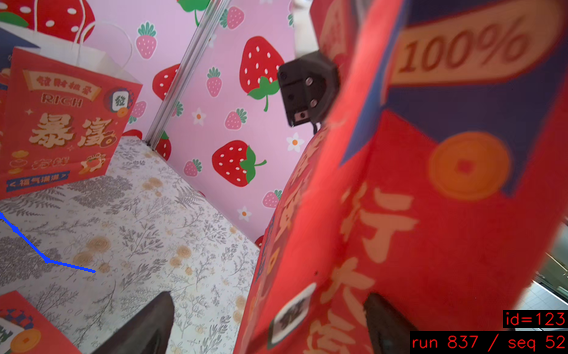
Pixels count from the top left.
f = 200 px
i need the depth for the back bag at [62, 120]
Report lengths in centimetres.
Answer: 36.5
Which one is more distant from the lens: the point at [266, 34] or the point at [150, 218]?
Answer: point at [266, 34]
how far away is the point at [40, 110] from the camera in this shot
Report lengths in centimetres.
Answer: 32.8
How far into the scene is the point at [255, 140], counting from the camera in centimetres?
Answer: 73.6
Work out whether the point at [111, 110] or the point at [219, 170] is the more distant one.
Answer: point at [219, 170]
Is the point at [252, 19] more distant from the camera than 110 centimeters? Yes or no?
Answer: no
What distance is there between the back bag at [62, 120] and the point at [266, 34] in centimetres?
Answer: 56.7
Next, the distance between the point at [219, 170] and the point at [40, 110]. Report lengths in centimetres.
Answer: 50.0
